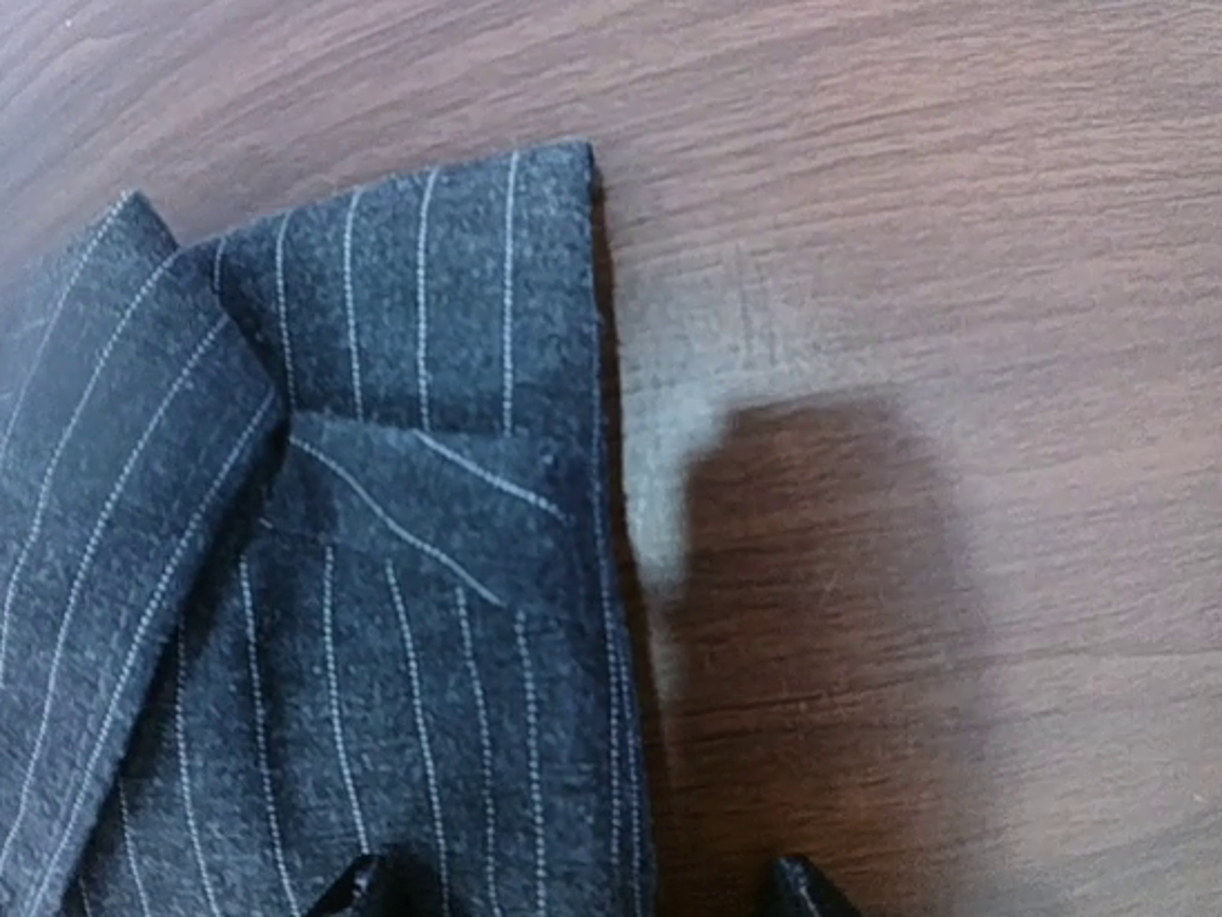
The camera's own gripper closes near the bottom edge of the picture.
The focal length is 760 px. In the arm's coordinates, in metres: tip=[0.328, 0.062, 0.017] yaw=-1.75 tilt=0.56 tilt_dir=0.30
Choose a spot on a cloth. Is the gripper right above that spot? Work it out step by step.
Cloth: pixel (277, 623)
Spot straight below the gripper: (580, 900)
Error right in the picture ≈ -0.035 m
Error up in the picture ≈ 0.038 m
Picture right, in the arm's axes = (cos(yaw), sin(yaw)) = (cos(-1.75), sin(-1.75)) = (-0.178, -0.984)
Picture up, in the arm's axes = (-sin(yaw), cos(yaw)) = (0.984, -0.178)
Move = error right × picture right + error up × picture up = -0.035 × (-0.178, -0.984) + 0.038 × (0.984, -0.178) = (0.044, 0.028) m
New position = tip + move = (0.328, 0.062) + (0.044, 0.028) = (0.372, 0.090) m
Distance to move = √(0.044² + 0.028²) = 0.052 m
Lined up (within 0.02 m)? 0.052 ≥ 0.02, so no
